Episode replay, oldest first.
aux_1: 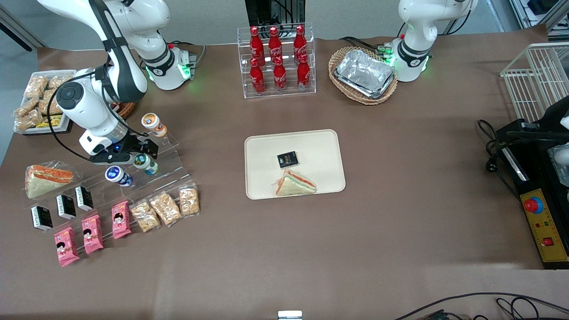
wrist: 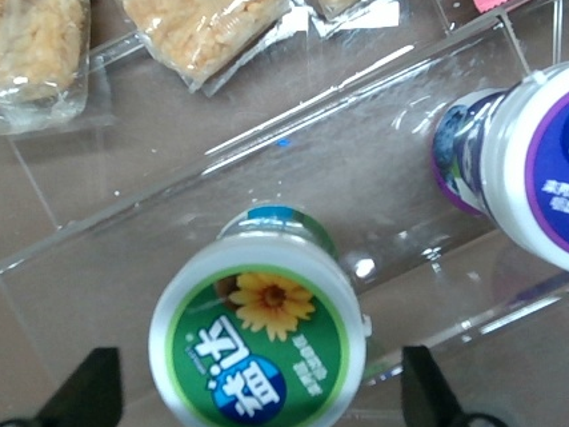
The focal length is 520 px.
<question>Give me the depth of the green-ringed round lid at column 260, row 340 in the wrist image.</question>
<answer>around 5.0 inches</answer>
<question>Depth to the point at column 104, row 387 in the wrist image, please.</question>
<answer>around 5.3 inches</answer>
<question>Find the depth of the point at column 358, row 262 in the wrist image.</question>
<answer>around 11.5 inches</answer>
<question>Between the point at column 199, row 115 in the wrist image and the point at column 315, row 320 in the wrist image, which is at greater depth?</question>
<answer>the point at column 199, row 115 in the wrist image</answer>
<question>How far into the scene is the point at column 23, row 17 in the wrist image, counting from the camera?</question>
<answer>around 9.5 inches</answer>
